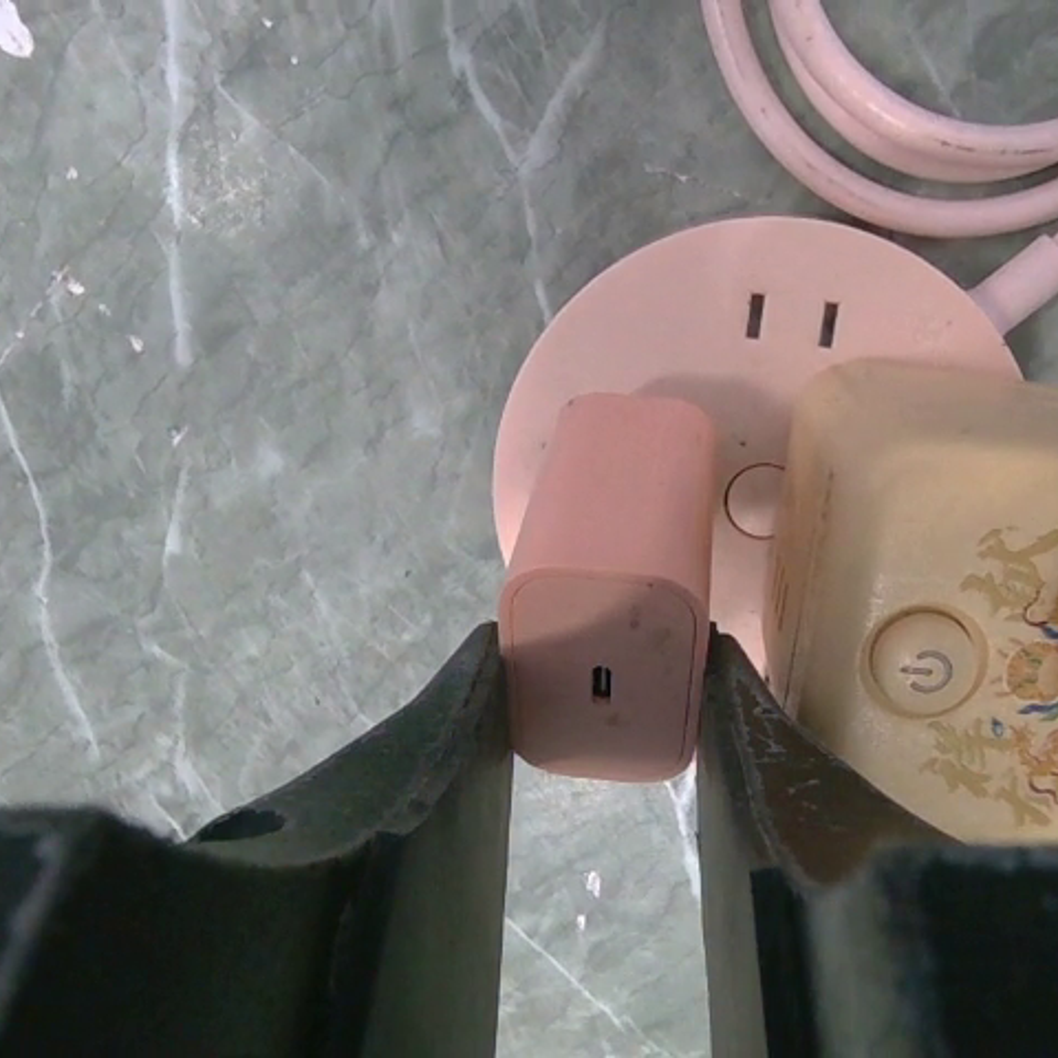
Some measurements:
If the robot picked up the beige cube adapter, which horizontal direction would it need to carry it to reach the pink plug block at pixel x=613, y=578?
Left

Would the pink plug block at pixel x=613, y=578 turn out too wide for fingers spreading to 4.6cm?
No

